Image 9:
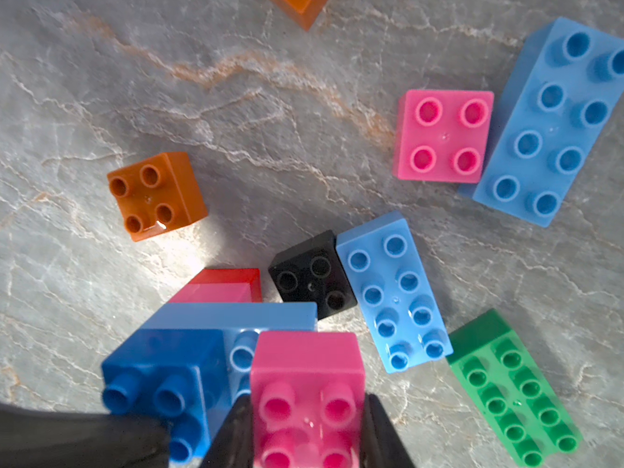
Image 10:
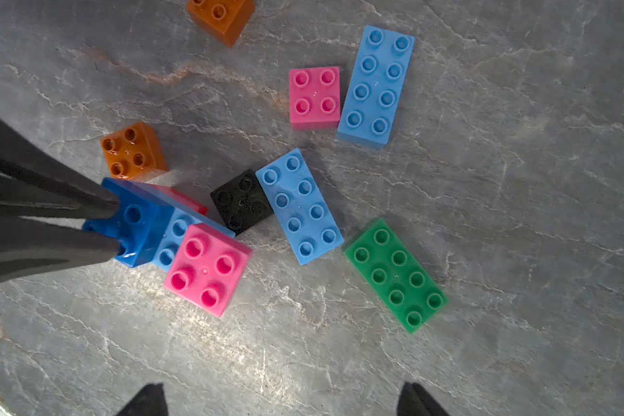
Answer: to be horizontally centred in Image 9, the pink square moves left.
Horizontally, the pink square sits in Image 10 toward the left.
